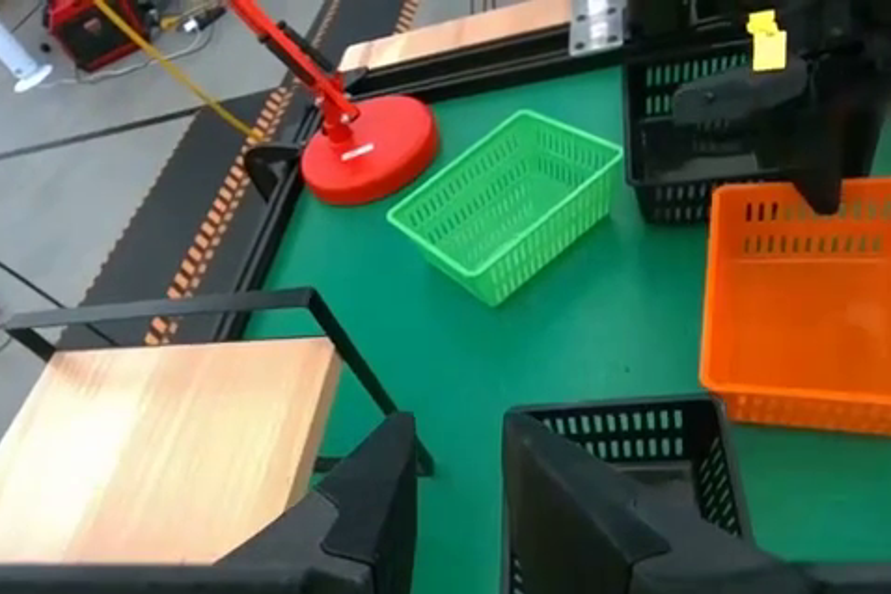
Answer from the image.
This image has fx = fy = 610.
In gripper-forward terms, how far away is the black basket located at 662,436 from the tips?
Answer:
205 millimetres
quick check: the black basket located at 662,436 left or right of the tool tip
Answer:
Right
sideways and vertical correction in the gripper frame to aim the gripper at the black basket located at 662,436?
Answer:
136 millimetres right / 112 millimetres down
